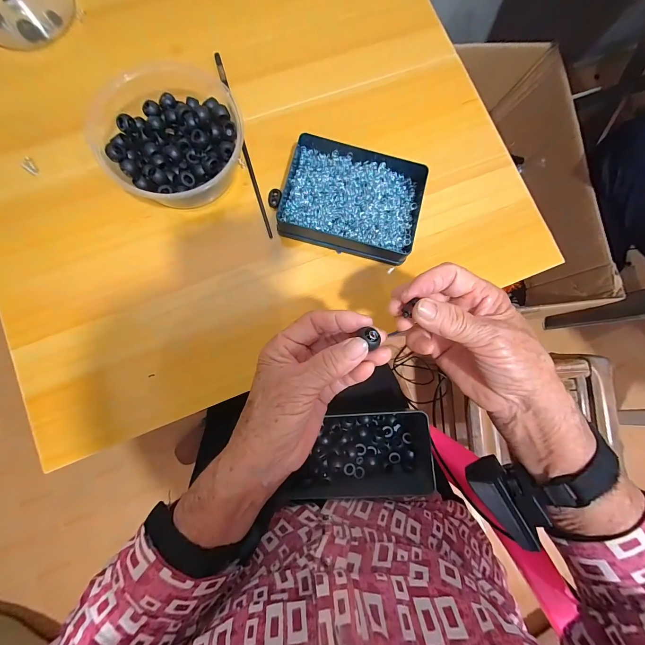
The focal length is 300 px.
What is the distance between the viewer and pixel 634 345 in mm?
874

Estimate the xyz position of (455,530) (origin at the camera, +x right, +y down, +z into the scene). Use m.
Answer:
(0.151, 0.237, 0.342)

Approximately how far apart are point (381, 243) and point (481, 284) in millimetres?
124

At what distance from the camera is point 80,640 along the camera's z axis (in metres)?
0.21

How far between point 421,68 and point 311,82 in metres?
0.14

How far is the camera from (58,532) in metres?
0.68

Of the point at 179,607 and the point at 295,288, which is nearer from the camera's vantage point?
the point at 179,607

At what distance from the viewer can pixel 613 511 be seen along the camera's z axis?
0.22 m

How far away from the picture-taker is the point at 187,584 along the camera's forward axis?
0.21m

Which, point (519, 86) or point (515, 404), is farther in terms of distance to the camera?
point (519, 86)

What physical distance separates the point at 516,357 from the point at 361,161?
0.853 feet

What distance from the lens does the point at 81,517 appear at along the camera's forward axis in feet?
2.25

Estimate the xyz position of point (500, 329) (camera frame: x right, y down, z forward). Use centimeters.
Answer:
(11.9, 0.5, 20.2)

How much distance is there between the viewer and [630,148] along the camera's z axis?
0.50 m

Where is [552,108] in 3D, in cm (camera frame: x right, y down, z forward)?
(47.4, -44.2, 62.1)

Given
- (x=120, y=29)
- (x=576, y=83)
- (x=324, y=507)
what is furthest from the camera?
(x=576, y=83)

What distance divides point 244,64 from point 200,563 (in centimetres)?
51.2

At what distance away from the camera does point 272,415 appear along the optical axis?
0.20 meters

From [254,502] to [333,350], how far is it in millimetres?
128

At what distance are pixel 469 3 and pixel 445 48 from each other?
475 millimetres

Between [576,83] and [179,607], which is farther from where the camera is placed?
[576,83]

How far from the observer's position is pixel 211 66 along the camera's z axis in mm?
359

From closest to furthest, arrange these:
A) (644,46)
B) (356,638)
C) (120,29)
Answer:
(356,638)
(120,29)
(644,46)
